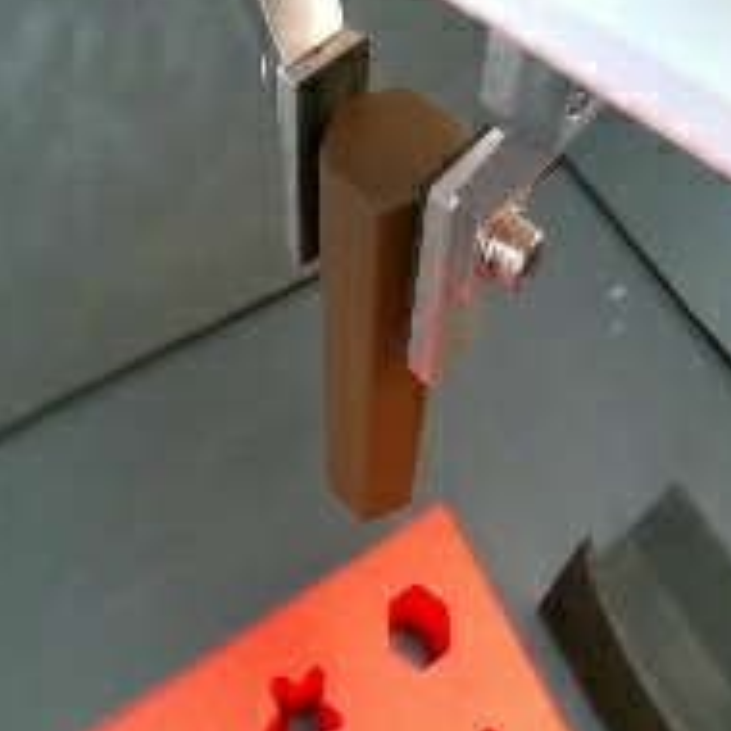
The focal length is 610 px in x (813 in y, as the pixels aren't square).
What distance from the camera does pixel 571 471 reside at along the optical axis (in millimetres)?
431

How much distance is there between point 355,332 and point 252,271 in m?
0.326

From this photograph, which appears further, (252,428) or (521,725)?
(252,428)

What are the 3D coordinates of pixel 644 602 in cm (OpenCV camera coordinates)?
(17.6, 11.3, 38.2)

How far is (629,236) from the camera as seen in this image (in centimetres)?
54.2

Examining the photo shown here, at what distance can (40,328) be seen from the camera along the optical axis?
403 mm

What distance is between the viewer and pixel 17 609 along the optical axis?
35.2 cm

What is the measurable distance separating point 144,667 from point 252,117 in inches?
11.66

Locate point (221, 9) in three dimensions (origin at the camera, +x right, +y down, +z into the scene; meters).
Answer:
(-0.104, -0.191, 0.435)

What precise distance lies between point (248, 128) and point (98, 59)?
0.107 meters

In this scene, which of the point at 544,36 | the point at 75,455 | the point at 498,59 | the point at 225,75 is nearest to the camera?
the point at 544,36

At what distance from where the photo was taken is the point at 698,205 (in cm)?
55.0

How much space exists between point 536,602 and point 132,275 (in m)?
0.322

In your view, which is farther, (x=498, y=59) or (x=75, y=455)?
(x=75, y=455)

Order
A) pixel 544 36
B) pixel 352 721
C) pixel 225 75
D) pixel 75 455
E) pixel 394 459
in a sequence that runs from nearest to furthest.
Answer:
1. pixel 544 36
2. pixel 394 459
3. pixel 352 721
4. pixel 75 455
5. pixel 225 75

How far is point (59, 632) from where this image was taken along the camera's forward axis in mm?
348

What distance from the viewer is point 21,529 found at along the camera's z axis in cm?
37.6

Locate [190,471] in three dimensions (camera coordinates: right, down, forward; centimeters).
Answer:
(-12.0, 5.4, 40.5)

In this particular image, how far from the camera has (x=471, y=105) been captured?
1.703 feet

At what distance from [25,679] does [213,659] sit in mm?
127

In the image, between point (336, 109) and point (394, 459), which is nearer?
point (336, 109)

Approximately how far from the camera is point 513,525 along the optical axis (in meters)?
0.407

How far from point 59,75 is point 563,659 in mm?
430
